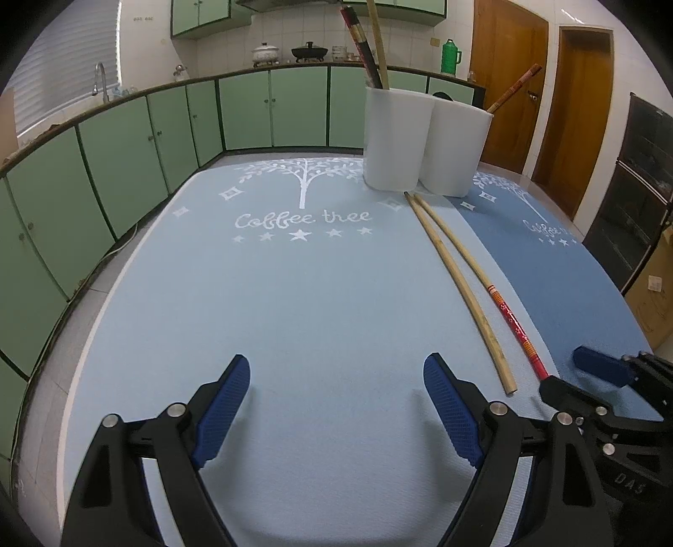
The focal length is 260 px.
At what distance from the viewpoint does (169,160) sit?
1247 millimetres

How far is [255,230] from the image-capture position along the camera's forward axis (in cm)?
22.6

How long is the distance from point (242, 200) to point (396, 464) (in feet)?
0.92

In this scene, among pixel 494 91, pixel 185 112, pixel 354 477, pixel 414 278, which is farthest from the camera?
pixel 494 91

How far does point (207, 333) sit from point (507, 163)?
3.13 meters

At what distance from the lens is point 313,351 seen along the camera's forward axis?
0.473 ft

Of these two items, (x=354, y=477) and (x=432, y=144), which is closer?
(x=354, y=477)

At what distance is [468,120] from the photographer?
21.5 centimetres

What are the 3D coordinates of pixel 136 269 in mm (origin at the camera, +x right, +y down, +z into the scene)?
(-185, -15, 187)

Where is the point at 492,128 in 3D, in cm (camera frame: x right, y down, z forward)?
(159.9, -161.2, 192.2)

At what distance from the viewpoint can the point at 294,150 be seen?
76.39 inches

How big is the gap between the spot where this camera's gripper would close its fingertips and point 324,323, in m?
0.03

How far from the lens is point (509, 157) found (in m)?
2.09

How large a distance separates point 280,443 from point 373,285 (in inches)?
4.73

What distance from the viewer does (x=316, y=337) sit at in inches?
5.94

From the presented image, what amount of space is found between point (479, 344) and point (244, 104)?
229.4cm

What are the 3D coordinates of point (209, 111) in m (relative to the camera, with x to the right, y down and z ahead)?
(-1.022, -1.404, 1.532)

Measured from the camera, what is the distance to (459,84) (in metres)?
1.32

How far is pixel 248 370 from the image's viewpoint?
114 millimetres

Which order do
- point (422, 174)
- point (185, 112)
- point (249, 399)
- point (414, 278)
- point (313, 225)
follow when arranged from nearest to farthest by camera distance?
point (249, 399) → point (414, 278) → point (313, 225) → point (422, 174) → point (185, 112)

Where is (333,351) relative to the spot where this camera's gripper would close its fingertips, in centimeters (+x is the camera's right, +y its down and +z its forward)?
(-0.1, 0.3, 1.4)

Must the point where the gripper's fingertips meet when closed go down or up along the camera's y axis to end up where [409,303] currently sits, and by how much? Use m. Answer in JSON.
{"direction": "up", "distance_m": 0.023}

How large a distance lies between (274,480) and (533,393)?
0.524 ft

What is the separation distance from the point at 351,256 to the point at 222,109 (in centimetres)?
229.4

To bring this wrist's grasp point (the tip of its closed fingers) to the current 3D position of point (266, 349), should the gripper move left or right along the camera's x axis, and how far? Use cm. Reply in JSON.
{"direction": "left", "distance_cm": 4.0}

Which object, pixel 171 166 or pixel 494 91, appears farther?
pixel 494 91

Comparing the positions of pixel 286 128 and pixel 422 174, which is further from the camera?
pixel 286 128
